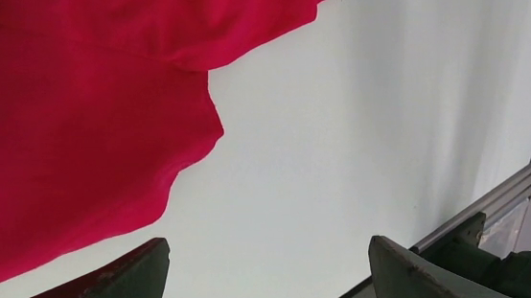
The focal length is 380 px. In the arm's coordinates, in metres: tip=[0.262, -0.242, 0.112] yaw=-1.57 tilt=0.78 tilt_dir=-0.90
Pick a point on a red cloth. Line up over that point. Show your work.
Red cloth: at (88, 108)
Going straight down, the gripper lands at: (174, 182)
Error right in the picture ≈ -0.036 m
Error up in the picture ≈ 0.044 m
Picture right, in the arm's axes = (cos(yaw), sin(yaw)) = (cos(-1.57), sin(-1.57)) = (0.001, -1.000)
Picture up, in the arm's axes = (-sin(yaw), cos(yaw)) = (1.000, 0.001)
Move = error right × picture right + error up × picture up = -0.036 × (0.001, -1.000) + 0.044 × (1.000, 0.001) = (0.044, 0.036) m
Target = tip + move = (0.262, -0.242) + (0.044, 0.036) = (0.306, -0.206) m
Length of the move = √(0.044² + 0.036²) = 0.057 m
Lined up already (within 0.02 m)? 0.057 ≥ 0.02, so no
